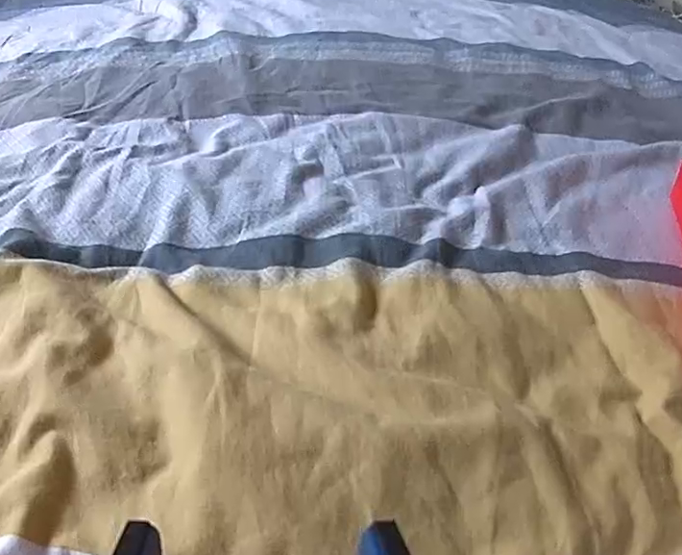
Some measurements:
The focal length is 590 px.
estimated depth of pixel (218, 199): 0.37 metres
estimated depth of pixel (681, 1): 1.79 metres
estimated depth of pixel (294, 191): 0.38 metres
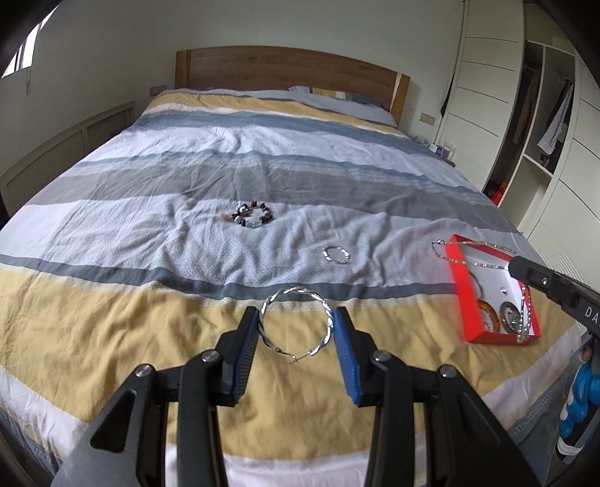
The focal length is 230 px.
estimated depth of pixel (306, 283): 0.28 metres
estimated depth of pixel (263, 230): 0.34 metres
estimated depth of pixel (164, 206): 0.35 metres
